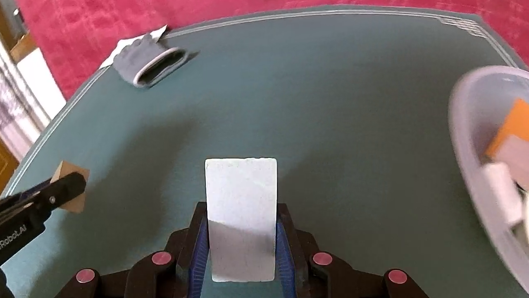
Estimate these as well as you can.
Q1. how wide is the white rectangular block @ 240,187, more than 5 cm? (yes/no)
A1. no

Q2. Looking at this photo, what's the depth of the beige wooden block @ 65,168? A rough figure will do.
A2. 17 cm

